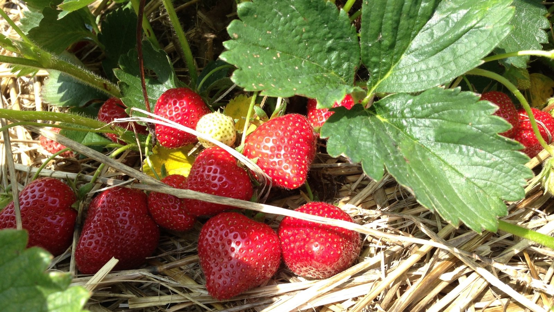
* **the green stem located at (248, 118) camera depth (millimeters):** 269
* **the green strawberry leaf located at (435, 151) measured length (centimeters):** 7.6
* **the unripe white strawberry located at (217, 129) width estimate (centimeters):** 1.6
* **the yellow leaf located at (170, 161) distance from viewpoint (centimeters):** 29.3
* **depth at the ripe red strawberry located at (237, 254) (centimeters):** 24.4
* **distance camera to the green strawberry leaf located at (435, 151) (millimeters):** 225
